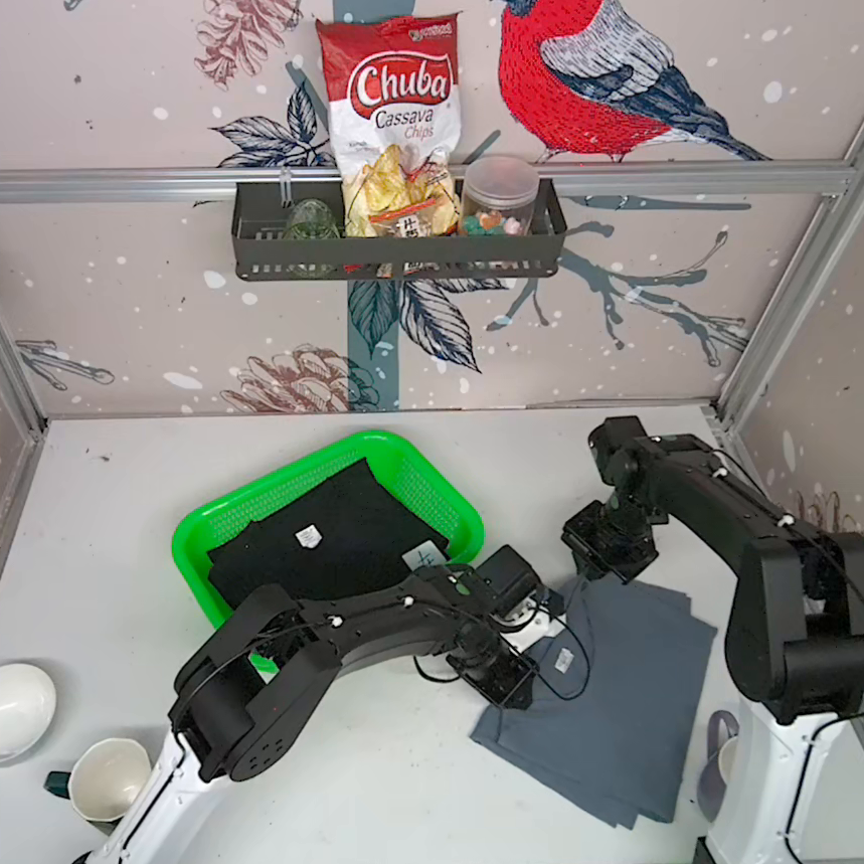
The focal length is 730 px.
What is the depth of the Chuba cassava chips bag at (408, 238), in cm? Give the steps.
Edge pixels: (350, 238), (465, 237)
Actual span ≈ 14.2 cm
Apparent span = sqrt((465 - 350)^2 + (238 - 237)^2) = 115 px
Depth = focal length * actual span / apparent span = 730 * 14.2 / 115 = 90.1 cm
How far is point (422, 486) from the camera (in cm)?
104.0
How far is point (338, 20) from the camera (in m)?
0.840
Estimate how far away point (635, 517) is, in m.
0.813
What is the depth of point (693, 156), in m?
0.958
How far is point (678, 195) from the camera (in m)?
1.006
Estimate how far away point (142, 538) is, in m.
1.079
